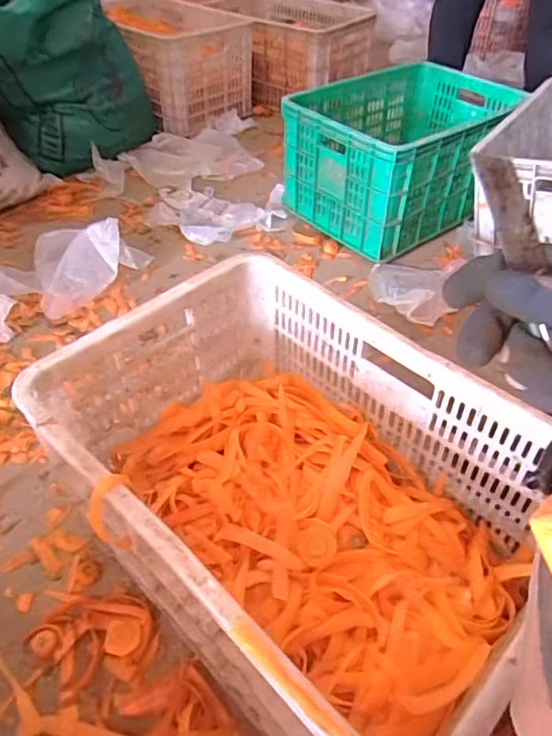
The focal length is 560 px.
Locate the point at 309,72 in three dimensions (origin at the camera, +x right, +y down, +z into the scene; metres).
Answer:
(0.106, -0.916, 1.677)

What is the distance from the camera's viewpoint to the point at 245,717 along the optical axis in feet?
2.038

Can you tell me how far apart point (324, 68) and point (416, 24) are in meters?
0.948

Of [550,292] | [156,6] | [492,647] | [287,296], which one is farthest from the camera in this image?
[156,6]

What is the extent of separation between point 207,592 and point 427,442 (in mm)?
360

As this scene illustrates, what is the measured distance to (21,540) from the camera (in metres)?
0.767

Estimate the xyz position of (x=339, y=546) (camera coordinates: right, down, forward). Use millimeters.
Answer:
(74, 203, 650)

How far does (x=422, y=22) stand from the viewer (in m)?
2.294

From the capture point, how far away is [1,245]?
1252 mm

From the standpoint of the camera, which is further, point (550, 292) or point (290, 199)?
point (290, 199)

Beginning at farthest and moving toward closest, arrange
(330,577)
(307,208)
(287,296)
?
(307,208), (287,296), (330,577)

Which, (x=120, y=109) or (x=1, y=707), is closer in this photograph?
(x=1, y=707)

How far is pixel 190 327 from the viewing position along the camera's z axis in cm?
73.7

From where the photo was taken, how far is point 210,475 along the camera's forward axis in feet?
2.348

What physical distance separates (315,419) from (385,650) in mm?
294

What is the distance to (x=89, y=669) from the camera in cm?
65.6

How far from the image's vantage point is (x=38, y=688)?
0.647m

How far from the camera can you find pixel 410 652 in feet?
1.777

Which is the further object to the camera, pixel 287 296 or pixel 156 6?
pixel 156 6

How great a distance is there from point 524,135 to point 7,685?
1.342 metres

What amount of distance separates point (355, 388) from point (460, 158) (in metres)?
0.708

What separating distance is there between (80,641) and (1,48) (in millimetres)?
1181

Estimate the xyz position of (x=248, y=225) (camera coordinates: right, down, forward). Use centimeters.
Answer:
(-6.1, -33.1, 127.2)
